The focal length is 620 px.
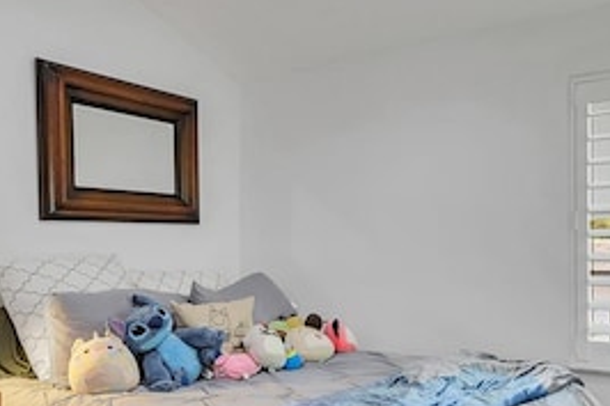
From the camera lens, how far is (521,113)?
117 inches

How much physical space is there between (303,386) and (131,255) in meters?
1.45

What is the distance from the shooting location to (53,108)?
3105mm

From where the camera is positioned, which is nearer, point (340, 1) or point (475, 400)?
point (475, 400)

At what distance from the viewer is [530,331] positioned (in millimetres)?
2818

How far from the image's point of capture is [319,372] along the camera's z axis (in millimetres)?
2602

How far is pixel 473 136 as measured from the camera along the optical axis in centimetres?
311

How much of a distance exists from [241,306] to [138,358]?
2.18 ft

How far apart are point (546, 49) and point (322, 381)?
73.0 inches

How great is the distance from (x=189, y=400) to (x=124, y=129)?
1764 millimetres

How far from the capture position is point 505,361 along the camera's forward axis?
2.68 metres

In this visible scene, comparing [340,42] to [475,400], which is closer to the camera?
[475,400]

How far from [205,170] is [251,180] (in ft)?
1.01

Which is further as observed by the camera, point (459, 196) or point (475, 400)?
point (459, 196)

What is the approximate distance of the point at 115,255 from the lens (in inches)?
129

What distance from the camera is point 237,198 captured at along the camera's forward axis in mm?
4023

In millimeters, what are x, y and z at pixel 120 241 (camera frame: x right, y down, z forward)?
(-946, 225, 3347)

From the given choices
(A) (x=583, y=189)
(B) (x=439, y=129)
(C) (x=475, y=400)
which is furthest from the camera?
(B) (x=439, y=129)

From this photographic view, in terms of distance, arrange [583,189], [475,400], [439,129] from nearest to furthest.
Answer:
[475,400] → [583,189] → [439,129]

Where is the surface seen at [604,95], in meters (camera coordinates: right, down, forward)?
(1.35, -0.47, 2.73)

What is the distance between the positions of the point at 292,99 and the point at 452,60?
105 centimetres

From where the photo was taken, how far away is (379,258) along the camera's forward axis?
3.40 m

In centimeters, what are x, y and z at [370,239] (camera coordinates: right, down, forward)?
(38, 22, 345)
